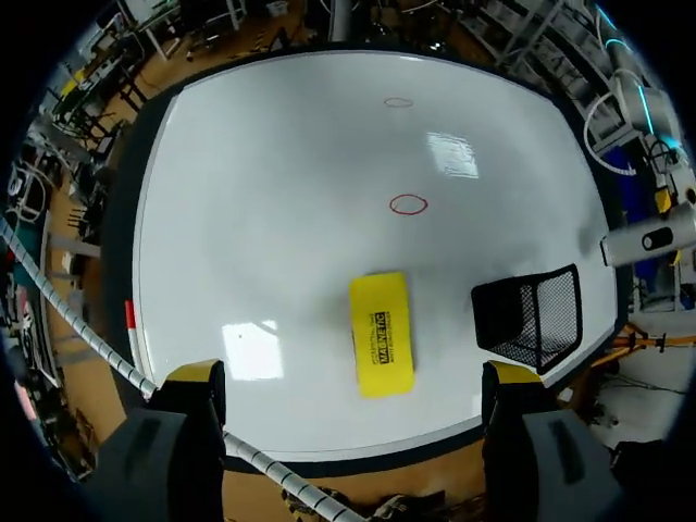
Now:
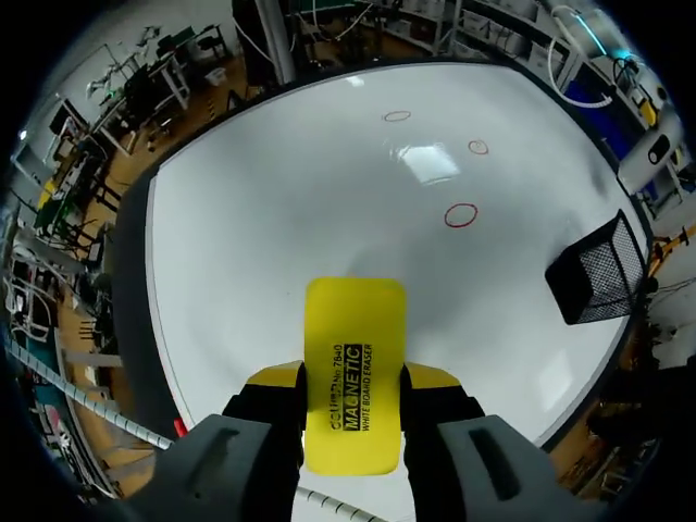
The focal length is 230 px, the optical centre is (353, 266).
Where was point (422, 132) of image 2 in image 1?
[414, 123]
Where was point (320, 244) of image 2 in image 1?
[279, 192]
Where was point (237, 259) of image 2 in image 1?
[215, 186]
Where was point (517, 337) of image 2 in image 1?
[419, 333]
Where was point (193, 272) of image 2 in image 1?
[179, 188]
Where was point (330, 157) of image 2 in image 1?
[319, 122]
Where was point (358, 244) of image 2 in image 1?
[308, 201]
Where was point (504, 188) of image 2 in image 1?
[469, 198]
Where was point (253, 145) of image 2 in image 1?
[264, 93]
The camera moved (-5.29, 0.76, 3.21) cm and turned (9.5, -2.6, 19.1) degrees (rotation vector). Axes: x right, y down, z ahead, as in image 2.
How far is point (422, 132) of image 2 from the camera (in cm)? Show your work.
In image 1: (414, 123)
Lens distortion: too large to triangulate
Depth by eye ≈ 23.8 cm
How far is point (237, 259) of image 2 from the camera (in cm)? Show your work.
In image 1: (215, 186)
Lens distortion: too large to triangulate
Depth by eye ≈ 20.2 cm
